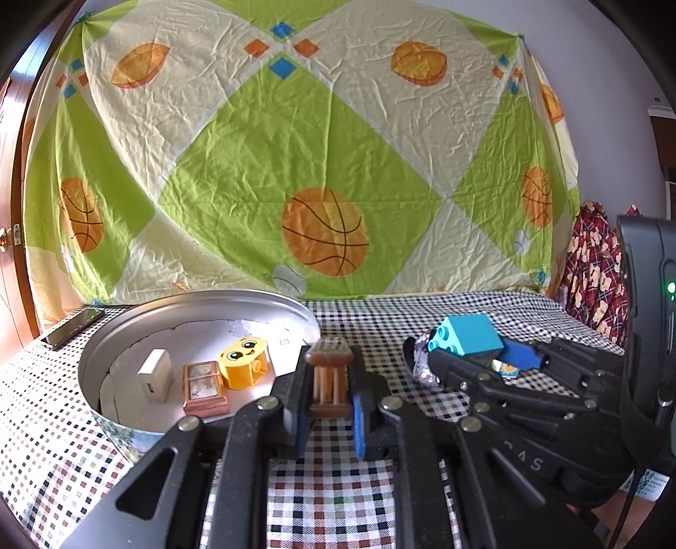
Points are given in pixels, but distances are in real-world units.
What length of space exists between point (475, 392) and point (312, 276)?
0.40m

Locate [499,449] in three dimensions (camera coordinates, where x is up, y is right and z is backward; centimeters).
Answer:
(-4.6, 4.8, -5.0)

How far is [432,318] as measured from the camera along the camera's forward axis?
433 mm

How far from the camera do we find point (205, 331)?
0.34 meters

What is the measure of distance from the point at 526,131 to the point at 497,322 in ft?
1.63

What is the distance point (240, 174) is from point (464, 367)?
410mm

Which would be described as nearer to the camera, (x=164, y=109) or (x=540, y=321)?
(x=164, y=109)

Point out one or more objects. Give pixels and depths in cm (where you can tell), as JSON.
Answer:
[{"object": "phone", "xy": [72, 327]}, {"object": "small brown wooden comb", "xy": [330, 380], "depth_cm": 9.6}, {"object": "white charger", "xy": [155, 375], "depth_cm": 19.4}, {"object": "basketball-print sheet", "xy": [321, 148], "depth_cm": 38.6}, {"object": "round metal tin", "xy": [127, 334], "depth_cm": 25.8}, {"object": "yellow smiling block", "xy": [245, 357], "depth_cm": 24.5}]

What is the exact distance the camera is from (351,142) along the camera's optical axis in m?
0.39

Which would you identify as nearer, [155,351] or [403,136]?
[155,351]

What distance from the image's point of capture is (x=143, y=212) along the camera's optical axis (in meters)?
0.38

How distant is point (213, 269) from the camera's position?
44.8 centimetres

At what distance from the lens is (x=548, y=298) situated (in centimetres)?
48.2

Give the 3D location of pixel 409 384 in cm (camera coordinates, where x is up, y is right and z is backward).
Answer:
(-10.8, 8.8, -26.6)

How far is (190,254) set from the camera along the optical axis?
1.401ft

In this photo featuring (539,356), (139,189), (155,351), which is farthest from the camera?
(139,189)

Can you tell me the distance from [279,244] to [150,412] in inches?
13.06

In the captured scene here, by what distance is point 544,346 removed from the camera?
0.13 m
